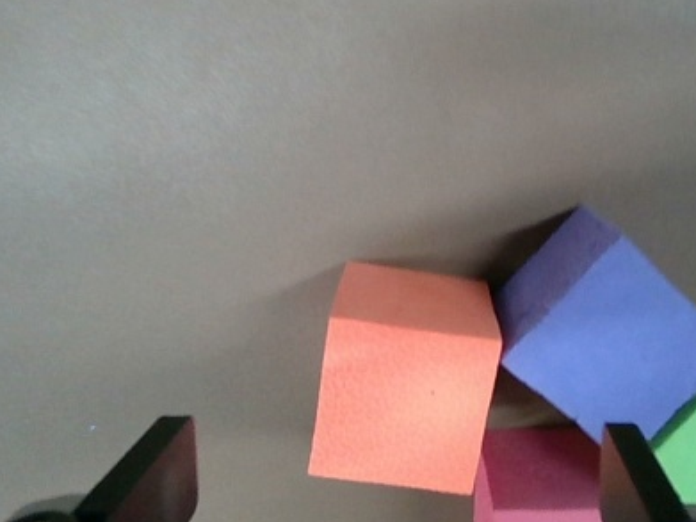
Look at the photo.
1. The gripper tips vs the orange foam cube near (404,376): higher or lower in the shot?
lower
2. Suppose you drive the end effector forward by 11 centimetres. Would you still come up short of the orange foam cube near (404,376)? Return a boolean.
false
